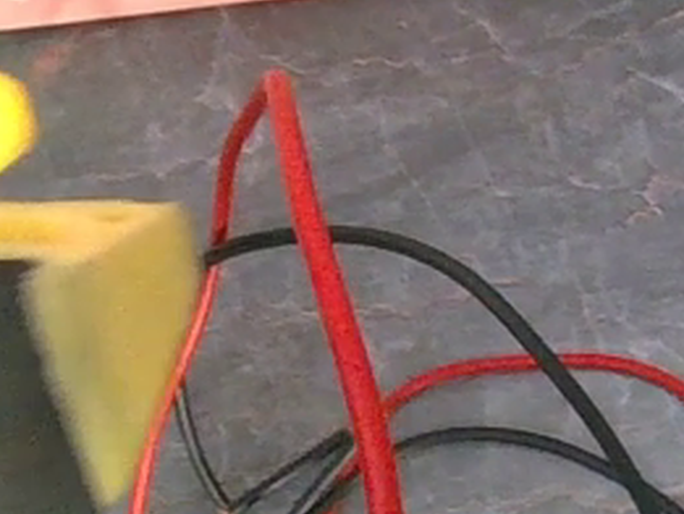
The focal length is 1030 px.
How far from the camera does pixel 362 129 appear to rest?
10.69 inches

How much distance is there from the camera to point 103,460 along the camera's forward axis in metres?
0.128

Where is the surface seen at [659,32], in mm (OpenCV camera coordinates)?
(78, -55, 247)

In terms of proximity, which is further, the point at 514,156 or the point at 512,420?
the point at 514,156

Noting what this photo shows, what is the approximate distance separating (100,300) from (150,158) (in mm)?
177

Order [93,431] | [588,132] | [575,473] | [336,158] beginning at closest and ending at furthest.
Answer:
[93,431] → [575,473] → [588,132] → [336,158]

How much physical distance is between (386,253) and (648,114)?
72mm

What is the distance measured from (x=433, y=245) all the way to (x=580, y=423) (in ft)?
0.188

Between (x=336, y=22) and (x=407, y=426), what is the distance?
4.56 inches

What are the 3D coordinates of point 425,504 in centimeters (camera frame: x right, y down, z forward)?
(1.9, 5.6, 23.2)

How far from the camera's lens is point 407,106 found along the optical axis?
26.8 cm

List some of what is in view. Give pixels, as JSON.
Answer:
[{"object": "thick red cable", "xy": [336, 310]}]

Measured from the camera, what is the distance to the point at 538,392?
230mm

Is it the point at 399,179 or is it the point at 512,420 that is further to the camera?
the point at 399,179

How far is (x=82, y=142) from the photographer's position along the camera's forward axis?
0.308m

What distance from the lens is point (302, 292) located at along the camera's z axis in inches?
10.34

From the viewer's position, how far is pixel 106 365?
12.5 centimetres

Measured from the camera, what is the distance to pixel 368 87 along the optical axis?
0.275 meters
